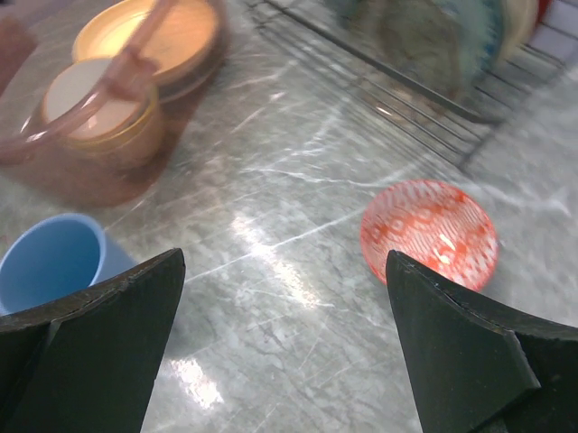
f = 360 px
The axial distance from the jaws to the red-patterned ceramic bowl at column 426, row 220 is 15 centimeters.
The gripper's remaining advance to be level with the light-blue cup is 9 centimeters.
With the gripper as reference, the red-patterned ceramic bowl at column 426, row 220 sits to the right.
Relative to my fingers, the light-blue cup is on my left.
